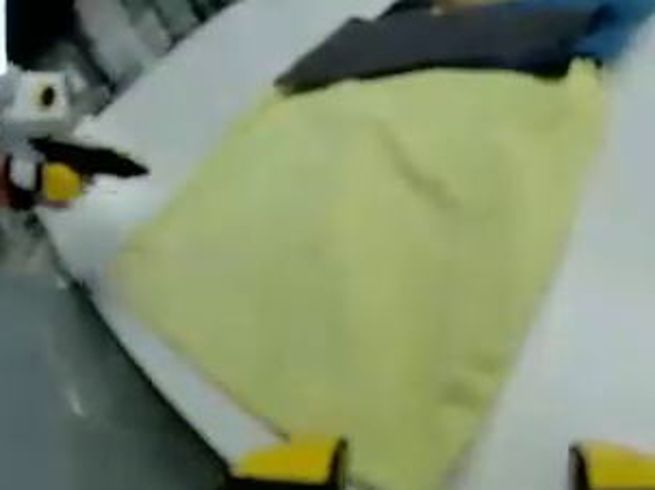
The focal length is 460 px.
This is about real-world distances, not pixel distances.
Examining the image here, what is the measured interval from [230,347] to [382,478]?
0.362 ft

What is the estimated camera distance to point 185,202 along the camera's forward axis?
0.385 m

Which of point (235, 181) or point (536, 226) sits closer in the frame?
point (536, 226)

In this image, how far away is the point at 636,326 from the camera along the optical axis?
0.394 ft

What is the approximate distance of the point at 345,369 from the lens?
0.173 m

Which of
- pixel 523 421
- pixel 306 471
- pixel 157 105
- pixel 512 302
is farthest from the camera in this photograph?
pixel 157 105

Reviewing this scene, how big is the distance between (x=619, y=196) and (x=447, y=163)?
9.0 cm

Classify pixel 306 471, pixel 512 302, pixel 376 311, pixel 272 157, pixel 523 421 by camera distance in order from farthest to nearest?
pixel 272 157, pixel 376 311, pixel 512 302, pixel 523 421, pixel 306 471

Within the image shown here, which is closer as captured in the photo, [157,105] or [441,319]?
[441,319]

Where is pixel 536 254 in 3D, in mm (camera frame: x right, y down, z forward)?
(78, 4, 159)

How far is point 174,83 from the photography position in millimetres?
940

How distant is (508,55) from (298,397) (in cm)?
24.4

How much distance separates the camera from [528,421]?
12.3 cm

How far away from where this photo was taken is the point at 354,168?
0.268 metres

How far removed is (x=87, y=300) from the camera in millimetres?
391

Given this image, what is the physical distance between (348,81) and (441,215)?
0.726ft

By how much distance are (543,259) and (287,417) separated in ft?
0.389

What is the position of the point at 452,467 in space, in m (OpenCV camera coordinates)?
(0.035, 0.070, 0.126)

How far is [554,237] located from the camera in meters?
0.161

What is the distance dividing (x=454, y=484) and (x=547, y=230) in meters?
0.103

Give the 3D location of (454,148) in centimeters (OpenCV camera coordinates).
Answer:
(6.6, -5.1, 22.9)

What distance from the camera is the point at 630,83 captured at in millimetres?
198

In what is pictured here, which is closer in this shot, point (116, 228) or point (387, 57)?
point (387, 57)
